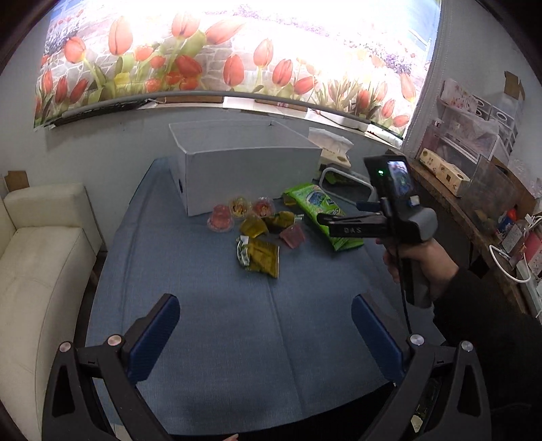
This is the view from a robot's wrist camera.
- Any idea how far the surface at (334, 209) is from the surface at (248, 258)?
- Somewhere around 203 millimetres.
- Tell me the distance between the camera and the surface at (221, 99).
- Its depth is about 568 millimetres.
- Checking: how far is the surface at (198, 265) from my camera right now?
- Close to 283 millimetres.
